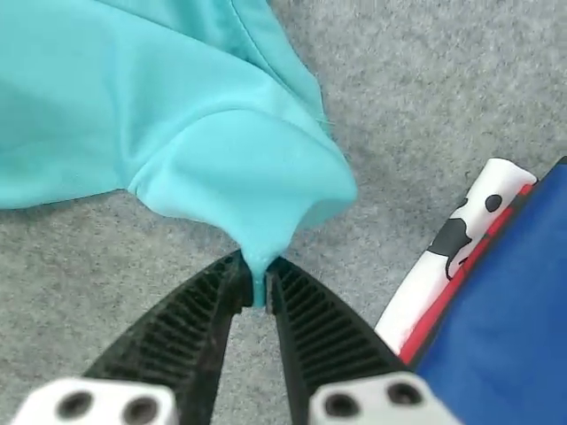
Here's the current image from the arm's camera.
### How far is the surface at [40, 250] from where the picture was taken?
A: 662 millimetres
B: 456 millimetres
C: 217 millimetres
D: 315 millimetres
C

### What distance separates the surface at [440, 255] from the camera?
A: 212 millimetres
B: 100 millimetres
A

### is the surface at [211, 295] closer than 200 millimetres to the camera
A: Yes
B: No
A

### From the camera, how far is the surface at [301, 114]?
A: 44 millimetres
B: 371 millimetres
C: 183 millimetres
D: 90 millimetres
C

